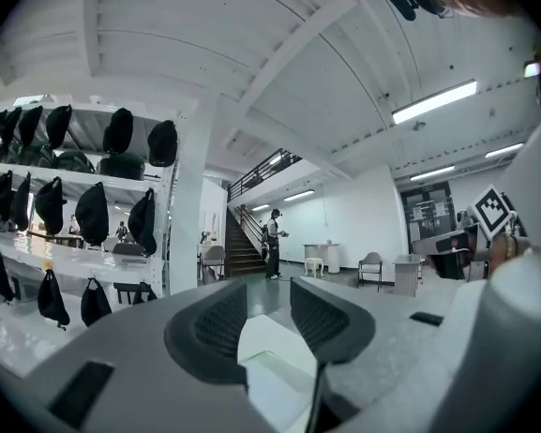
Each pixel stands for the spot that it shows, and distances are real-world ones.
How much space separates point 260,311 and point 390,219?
3149mm

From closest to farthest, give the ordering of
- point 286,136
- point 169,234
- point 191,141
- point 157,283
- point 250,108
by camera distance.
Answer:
1. point 157,283
2. point 169,234
3. point 191,141
4. point 250,108
5. point 286,136

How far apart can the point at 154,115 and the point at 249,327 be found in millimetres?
1215

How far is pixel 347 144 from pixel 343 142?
0.108 m

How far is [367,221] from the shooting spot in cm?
298.7

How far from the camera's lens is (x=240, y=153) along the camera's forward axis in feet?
20.916

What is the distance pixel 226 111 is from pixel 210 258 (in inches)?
89.00

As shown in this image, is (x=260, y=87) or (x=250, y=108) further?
(x=250, y=108)

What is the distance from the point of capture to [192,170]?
1.074 m

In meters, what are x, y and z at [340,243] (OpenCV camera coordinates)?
(1.800, 0.693, 3.404)

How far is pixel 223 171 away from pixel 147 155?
236.89 inches

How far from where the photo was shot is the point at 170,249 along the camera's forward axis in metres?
0.896

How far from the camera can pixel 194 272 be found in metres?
1.014

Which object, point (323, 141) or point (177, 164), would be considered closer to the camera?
point (177, 164)

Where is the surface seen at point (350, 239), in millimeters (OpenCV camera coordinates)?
(1968, 578, 3236)

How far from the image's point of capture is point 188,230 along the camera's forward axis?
1.018 metres

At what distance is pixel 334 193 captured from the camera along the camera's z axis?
12.123 ft

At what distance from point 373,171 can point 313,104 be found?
8.100 ft

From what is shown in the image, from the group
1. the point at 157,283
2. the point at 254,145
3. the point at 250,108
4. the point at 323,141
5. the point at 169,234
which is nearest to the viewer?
the point at 157,283

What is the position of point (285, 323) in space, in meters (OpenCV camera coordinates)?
(0.177, 1.224, 1.396)

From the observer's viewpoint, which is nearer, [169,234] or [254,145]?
[169,234]

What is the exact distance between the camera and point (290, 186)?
407.6cm

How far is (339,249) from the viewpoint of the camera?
3.397 metres
